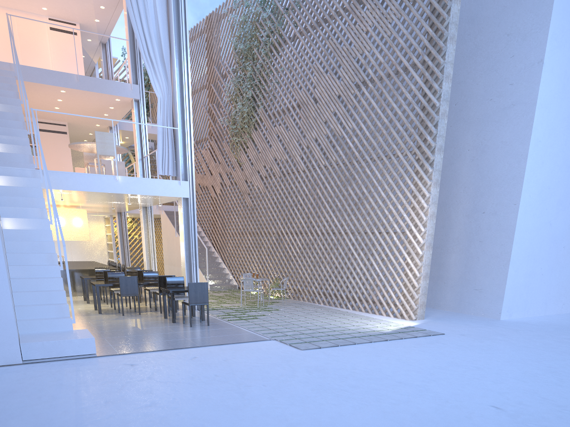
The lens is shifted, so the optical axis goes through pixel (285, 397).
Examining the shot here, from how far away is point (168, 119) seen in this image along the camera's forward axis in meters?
4.79

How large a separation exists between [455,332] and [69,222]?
5272 mm

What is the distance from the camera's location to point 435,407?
2.36 meters

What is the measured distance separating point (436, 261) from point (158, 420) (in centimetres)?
485

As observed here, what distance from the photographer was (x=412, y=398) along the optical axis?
8.18ft

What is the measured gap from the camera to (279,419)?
217cm

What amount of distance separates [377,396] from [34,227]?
3355 mm

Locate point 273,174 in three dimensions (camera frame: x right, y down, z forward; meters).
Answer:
(-0.17, -3.22, 6.60)

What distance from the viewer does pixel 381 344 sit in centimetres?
382

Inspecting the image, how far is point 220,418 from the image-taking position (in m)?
2.17

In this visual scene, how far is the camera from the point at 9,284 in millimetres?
3175

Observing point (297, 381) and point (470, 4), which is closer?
point (297, 381)

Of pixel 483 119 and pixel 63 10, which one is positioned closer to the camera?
pixel 483 119

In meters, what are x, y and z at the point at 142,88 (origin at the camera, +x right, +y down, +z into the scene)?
(-1.90, -4.13, 6.11)

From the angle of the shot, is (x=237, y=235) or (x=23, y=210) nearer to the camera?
(x=23, y=210)

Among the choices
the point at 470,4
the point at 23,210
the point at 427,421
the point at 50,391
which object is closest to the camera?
the point at 427,421

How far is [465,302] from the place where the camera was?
5553 mm

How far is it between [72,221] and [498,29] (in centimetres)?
553

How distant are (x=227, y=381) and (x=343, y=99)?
14.2 ft

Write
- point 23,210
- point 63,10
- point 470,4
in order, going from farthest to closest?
point 63,10 → point 470,4 → point 23,210

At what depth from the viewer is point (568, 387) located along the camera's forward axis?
274cm

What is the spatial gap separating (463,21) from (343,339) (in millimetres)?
4093

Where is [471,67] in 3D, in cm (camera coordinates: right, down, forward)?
(205, -363, 504)
